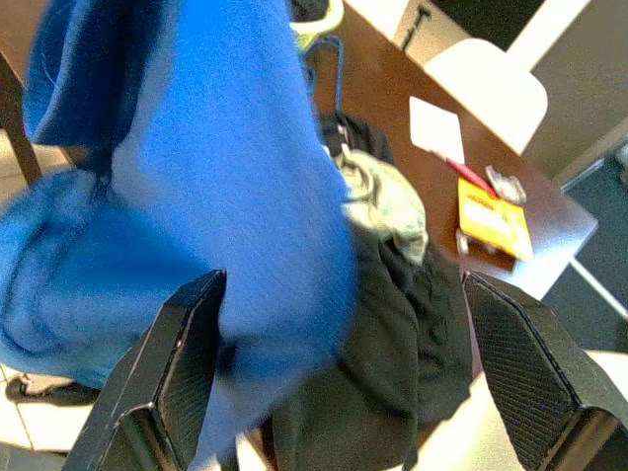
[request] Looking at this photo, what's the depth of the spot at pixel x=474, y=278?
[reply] 106 millimetres
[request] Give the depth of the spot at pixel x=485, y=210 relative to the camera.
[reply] 561 millimetres
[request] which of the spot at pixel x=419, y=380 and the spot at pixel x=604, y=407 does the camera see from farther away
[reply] the spot at pixel x=419, y=380
